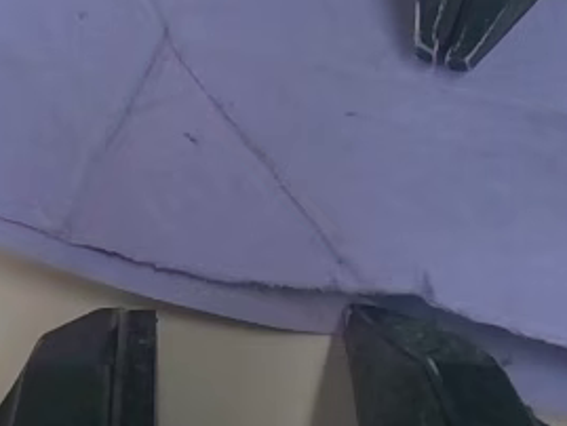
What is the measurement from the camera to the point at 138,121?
10.6 cm

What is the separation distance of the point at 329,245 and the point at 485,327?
2.0 cm

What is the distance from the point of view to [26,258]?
9.9cm

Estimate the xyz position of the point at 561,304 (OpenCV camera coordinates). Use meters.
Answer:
(0.031, 0.011, 0.098)

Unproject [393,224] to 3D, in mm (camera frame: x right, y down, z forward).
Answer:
(13, 1, 102)

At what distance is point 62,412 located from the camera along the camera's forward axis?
67mm

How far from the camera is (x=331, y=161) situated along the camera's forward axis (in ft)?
0.348

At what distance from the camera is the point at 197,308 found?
97 millimetres

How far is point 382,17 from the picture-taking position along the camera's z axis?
4.72 inches

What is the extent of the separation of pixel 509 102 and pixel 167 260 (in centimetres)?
5.1

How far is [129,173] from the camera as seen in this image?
0.336 ft

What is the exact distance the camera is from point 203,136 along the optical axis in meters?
0.106

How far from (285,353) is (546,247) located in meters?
0.033

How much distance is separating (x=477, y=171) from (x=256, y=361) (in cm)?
3.6

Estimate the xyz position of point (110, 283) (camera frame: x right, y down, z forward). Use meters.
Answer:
(-0.021, 0.008, 0.097)

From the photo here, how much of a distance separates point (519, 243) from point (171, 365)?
4.4cm

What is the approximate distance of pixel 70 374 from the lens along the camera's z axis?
0.234ft
